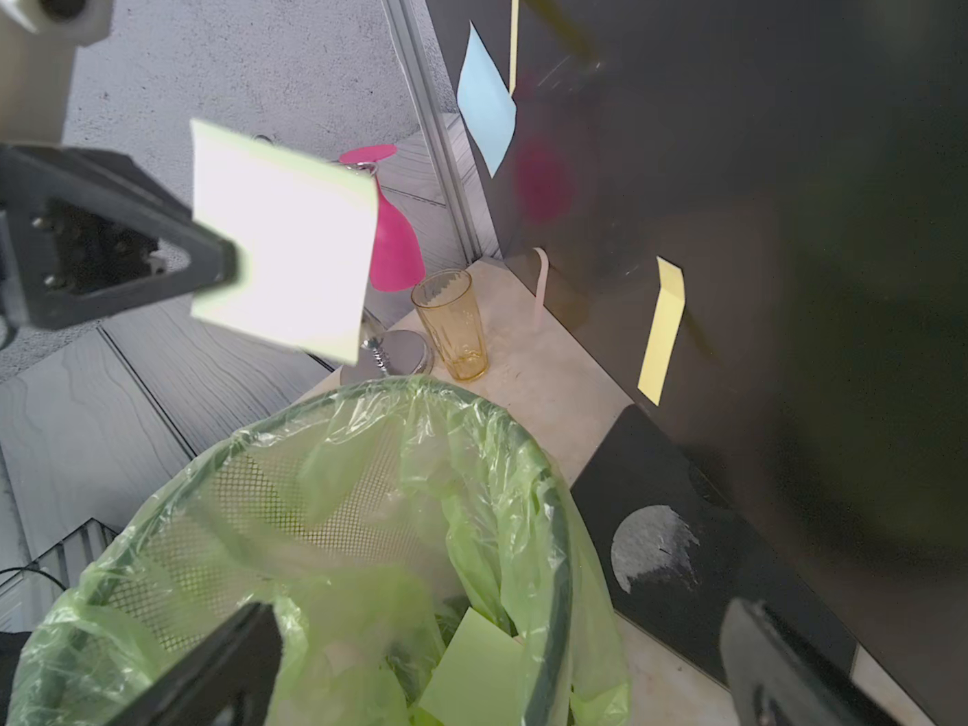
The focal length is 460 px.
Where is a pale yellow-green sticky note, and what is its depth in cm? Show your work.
Pixel: (280, 243)
Edges: (247, 335), (298, 152)
Span in the image = √((298 - 247)² + (335 - 152)²) = 190 px
Real span ≈ 7.2 cm
Depth = focal length · real span / span in the image = 460 · 7.2 / 190 = 17.4 cm
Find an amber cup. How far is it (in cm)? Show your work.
Pixel: (451, 324)
Edges: (436, 274), (471, 380)
Span in the image = √((471 - 436)² + (380 - 274)²) = 112 px
Real span ≈ 14.4 cm
Depth = focal length · real span / span in the image = 460 · 14.4 / 112 = 59.1 cm
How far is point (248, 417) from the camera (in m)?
0.715
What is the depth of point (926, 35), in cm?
9.7
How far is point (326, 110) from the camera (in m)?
0.665
